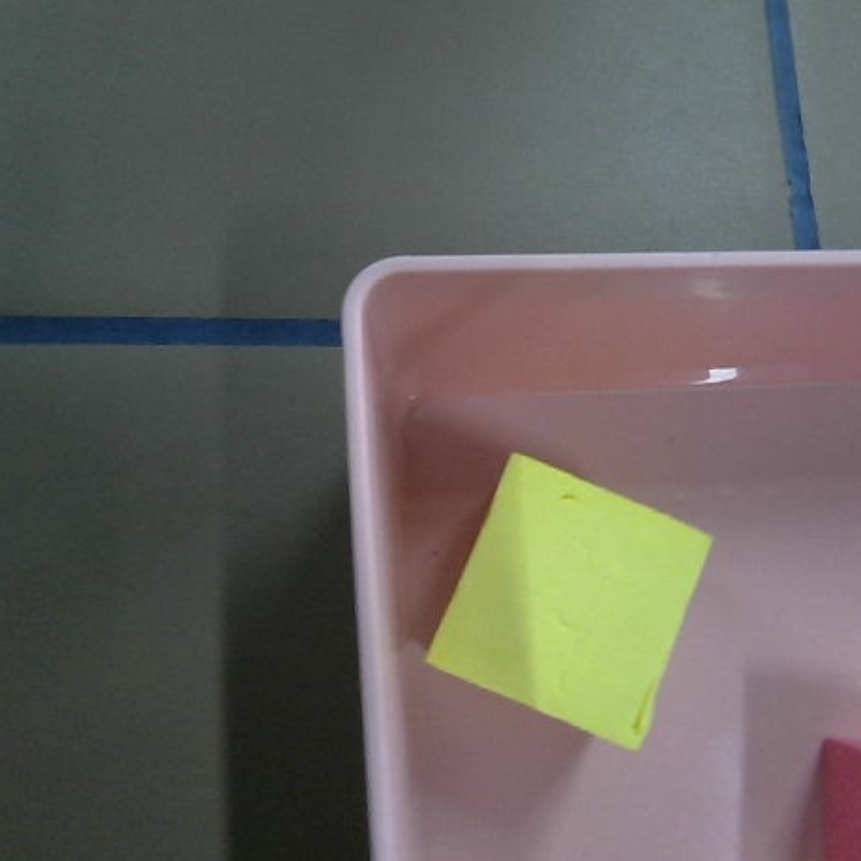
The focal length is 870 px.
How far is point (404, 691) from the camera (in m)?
0.284
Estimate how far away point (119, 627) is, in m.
0.285
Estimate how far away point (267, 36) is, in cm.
33.6
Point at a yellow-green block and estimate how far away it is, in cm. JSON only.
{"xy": [565, 612], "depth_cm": 23.5}
